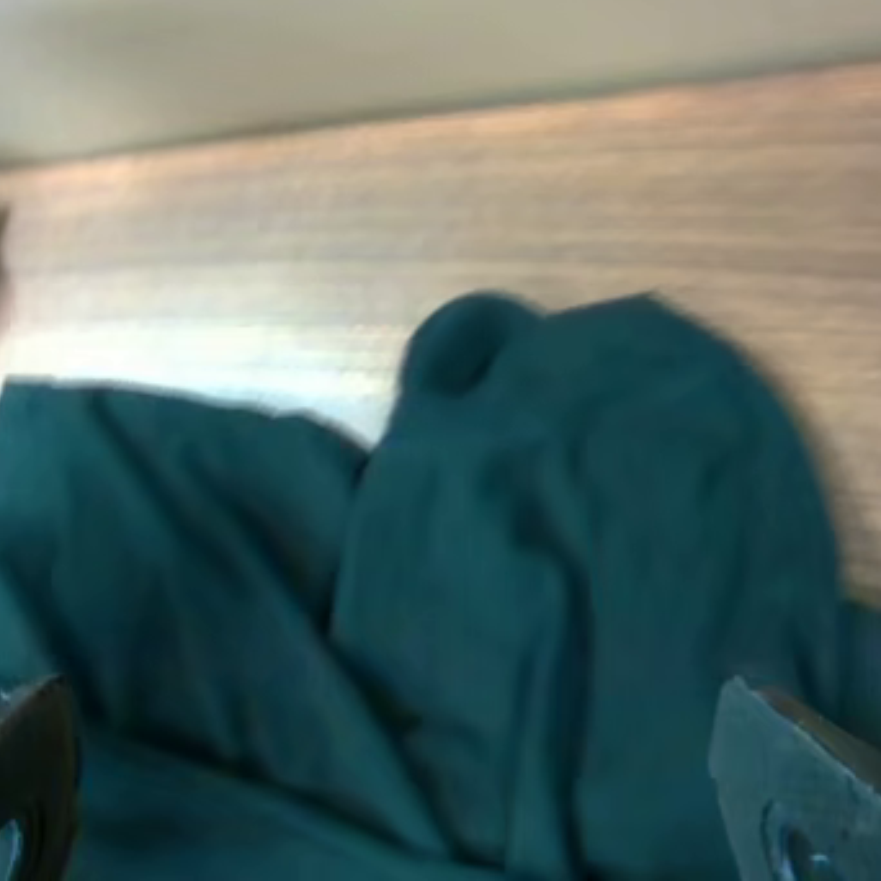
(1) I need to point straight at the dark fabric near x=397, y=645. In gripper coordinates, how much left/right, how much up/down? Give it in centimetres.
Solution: left 0.9 centimeters and down 17.5 centimeters
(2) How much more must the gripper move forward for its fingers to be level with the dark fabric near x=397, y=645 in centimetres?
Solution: 22.2 centimeters
